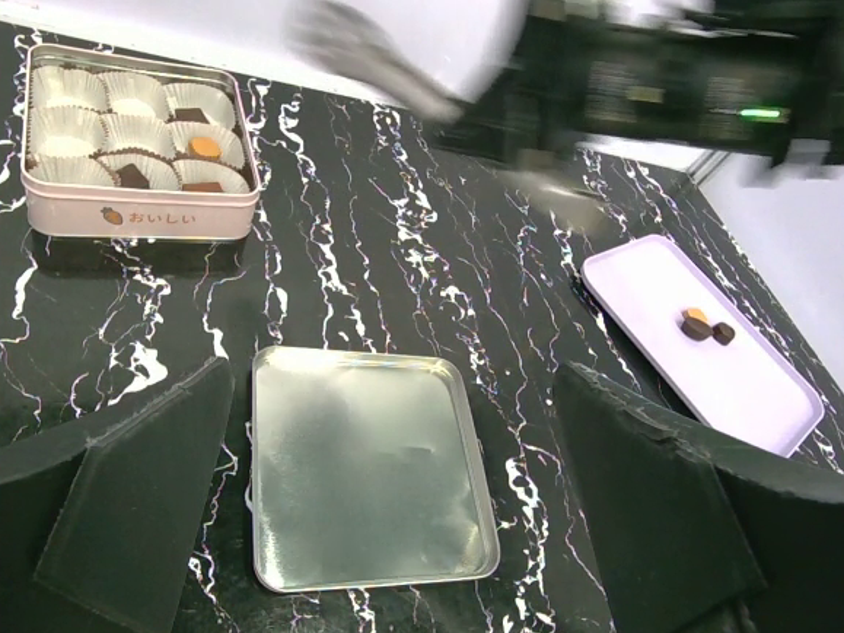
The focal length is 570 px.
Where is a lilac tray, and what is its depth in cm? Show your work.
Pixel: (739, 387)
Edges: (610, 251), (798, 447)
Apparent size = sqrt((798 - 610)^2 + (447 - 251)^2) = 272 px
Actual size: about 31.0 cm
Distance from the camera = focal length * actual size / apparent size = 570 * 31.0 / 272 = 65.0 cm
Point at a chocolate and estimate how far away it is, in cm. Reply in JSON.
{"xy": [130, 175], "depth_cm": 48.7}
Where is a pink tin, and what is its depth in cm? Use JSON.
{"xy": [63, 209], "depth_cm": 44.0}
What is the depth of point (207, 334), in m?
0.46
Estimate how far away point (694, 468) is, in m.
0.08
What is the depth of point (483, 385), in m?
0.53
